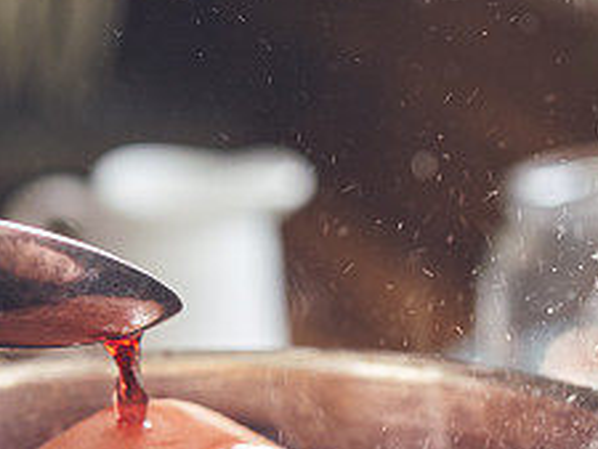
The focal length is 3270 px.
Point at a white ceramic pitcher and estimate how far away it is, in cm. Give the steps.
Pixel: (190, 232)
Opposite edges: (33, 181), (285, 277)
Span in pixels = sqrt((285 - 33)^2 + (277 - 181)^2) = 270 px
True span ≈ 7.9 cm
Distance from the camera = focal length * true span / span in pixels = 3270 * 7.9 / 270 = 95.7 cm
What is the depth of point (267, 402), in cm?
60.6
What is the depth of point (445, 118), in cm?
58.7
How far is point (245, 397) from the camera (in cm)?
60.6
